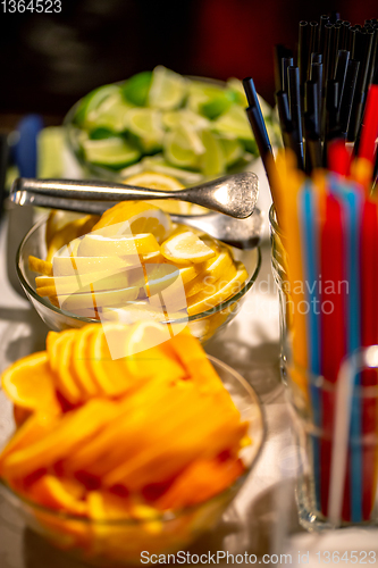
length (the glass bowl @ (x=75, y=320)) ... 0.15 m.
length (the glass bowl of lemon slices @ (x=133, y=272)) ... 0.16 m.
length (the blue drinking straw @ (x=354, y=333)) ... 0.17 m.
